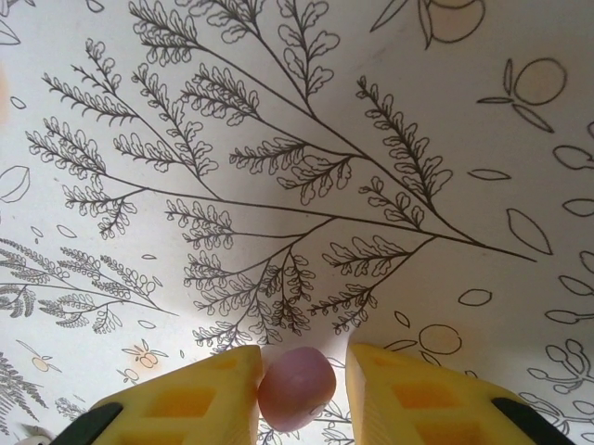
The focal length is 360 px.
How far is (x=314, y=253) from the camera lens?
0.082 m

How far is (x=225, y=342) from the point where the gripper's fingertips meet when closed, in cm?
2.6

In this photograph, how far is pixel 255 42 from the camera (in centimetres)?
6.6

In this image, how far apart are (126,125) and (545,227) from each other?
89 millimetres

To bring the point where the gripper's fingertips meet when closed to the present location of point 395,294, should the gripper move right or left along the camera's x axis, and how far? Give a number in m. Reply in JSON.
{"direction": "right", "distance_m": 0.020}

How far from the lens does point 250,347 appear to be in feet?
0.286

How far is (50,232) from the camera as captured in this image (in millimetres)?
110

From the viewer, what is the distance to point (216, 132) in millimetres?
77

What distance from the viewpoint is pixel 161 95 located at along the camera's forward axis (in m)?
0.077

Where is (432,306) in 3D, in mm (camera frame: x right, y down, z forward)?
(29, 18, 78)

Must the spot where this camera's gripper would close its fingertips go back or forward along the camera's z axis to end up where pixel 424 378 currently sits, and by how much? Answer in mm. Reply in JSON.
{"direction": "back", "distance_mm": 22}

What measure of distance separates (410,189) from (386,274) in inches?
0.79

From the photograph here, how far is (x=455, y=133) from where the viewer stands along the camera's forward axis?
0.204ft

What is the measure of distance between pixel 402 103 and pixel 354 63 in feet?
0.036

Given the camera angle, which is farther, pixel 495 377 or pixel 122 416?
pixel 495 377

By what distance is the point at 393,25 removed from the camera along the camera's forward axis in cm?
5.8

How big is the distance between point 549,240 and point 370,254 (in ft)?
0.107

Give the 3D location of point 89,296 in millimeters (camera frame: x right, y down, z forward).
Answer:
(-69, 24, 118)

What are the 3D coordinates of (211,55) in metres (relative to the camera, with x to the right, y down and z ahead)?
(-0.017, -0.033, 0.070)

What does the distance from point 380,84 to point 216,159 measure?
0.124 ft

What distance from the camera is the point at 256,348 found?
0.087 metres

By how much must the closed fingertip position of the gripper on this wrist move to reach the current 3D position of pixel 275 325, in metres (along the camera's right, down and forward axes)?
(-0.008, -0.008, 0.003)

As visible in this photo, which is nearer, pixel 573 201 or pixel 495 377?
pixel 573 201

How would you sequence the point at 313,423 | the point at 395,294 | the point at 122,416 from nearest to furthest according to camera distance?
the point at 122,416
the point at 395,294
the point at 313,423

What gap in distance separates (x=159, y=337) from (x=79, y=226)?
0.042 m

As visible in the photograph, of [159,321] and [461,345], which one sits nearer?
[461,345]

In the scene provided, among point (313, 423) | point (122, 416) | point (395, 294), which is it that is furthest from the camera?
point (313, 423)
